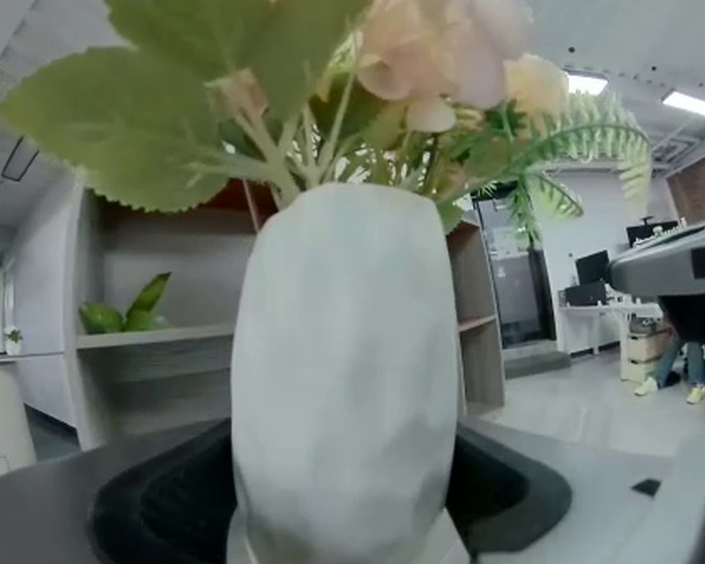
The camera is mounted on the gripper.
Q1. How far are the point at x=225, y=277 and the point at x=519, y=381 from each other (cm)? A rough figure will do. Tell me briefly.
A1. Looks like 319 centimeters.

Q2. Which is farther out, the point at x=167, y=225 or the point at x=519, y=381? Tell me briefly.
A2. My answer is the point at x=519, y=381.

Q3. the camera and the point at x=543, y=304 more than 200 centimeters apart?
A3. yes

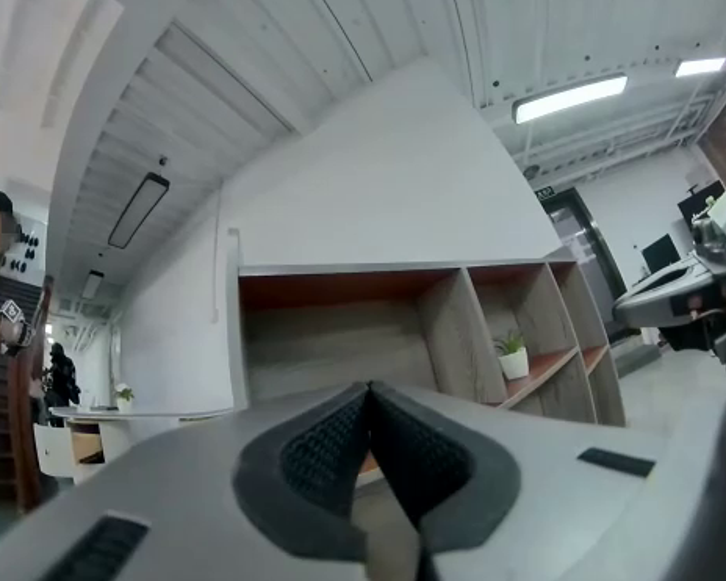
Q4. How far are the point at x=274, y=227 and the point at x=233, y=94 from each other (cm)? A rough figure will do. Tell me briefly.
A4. Looks like 99 centimeters.

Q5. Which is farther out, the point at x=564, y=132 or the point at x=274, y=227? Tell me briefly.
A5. My answer is the point at x=564, y=132.

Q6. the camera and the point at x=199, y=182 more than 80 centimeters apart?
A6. yes

